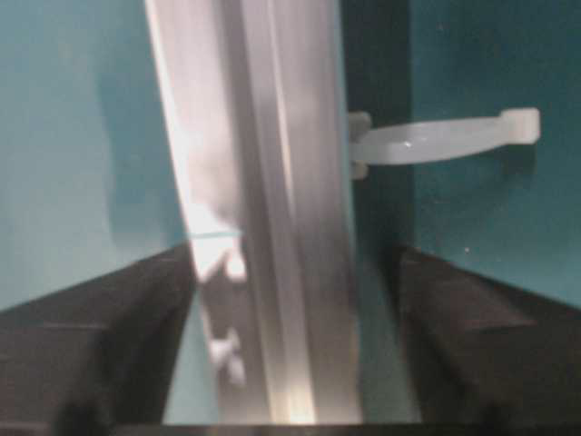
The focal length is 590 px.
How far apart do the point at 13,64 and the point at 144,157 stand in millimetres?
38

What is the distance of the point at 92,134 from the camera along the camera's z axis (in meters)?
0.152

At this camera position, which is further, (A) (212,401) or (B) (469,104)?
(A) (212,401)

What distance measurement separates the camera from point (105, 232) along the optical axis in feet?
0.535

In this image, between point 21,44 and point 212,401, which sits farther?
point 212,401

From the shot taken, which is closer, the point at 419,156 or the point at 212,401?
the point at 419,156

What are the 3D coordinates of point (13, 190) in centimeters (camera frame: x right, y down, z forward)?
(-7.3, -1.0, 15.7)

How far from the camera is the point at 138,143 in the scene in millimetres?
153

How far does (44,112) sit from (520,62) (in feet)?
0.397

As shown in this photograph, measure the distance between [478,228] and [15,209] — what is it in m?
0.127

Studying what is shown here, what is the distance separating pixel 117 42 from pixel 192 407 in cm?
11.4

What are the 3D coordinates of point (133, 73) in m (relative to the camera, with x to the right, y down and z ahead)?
(-0.038, -0.038, 0.146)

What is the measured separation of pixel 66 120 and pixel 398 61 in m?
0.085

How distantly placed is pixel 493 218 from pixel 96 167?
10.9cm

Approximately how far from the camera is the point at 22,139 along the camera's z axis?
0.152 metres

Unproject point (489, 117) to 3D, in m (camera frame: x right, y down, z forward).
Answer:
(0.052, -0.028, 0.152)

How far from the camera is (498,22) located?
0.474ft

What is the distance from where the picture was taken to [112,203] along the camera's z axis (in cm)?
16.0

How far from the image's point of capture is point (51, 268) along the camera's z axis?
0.547 feet

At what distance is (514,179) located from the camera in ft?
0.527

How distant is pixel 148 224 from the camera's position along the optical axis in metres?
0.162
